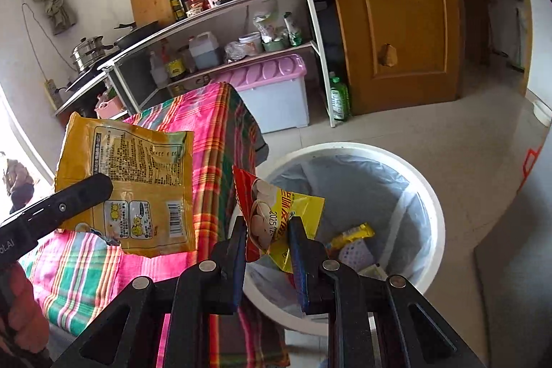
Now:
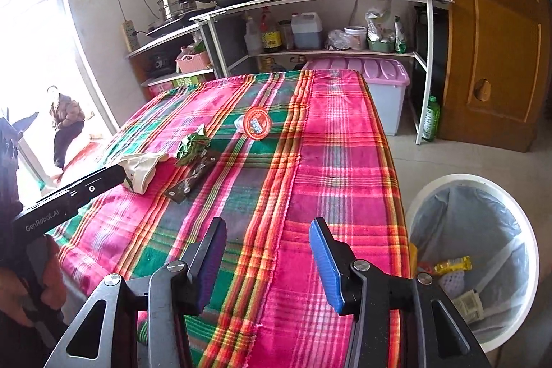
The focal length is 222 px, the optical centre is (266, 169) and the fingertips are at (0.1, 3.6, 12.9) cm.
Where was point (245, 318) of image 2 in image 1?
[105, 297]
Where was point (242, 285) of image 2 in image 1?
[105, 276]
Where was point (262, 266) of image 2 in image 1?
[114, 261]
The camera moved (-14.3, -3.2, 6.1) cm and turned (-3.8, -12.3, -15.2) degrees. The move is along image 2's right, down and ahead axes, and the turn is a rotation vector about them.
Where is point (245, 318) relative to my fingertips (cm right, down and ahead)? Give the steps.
Same point in image 1: (105, 297)
Lens distortion: too large to triangulate
Depth ≈ 13.7 cm
Right of the camera ≈ -1.5 cm
Down from the camera ≈ 11.1 cm
From the fingertips = (right, down, depth) - fingertips = (-1.5, 11.1, 13.7) - (0.1, 3.6, 12.9) = (-1.6, 7.5, 0.8) cm
Is that point where the fingertips would close? no
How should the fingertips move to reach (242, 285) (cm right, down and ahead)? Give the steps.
Same point in image 1: (105, 276)
Lens distortion: too large to triangulate
Depth ≈ 16.0 cm
Right of the camera ≈ -1.9 cm
Down from the camera ≈ 9.4 cm
From the fingertips = (right, down, depth) - fingertips = (-1.9, 9.4, 16.0) - (0.1, 3.6, 12.9) = (-2.0, 5.8, 3.1) cm
Is that point where the fingertips would close? no
